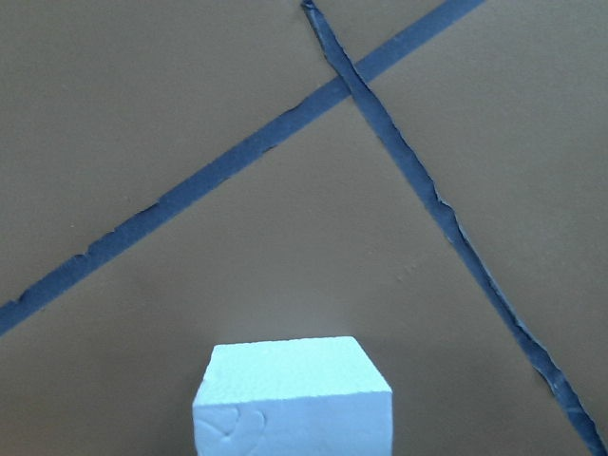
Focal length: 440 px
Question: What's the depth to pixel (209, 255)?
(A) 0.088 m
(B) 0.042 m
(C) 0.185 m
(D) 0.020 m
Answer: (C)

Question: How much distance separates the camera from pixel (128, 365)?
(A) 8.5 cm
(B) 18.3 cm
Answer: (B)

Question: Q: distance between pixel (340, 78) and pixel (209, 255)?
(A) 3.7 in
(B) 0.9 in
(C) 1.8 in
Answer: (A)

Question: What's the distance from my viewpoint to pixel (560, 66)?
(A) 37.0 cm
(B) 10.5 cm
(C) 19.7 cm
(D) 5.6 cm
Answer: (C)

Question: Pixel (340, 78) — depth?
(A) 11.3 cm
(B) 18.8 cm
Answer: (B)

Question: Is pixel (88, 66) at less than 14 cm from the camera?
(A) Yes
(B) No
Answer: (B)

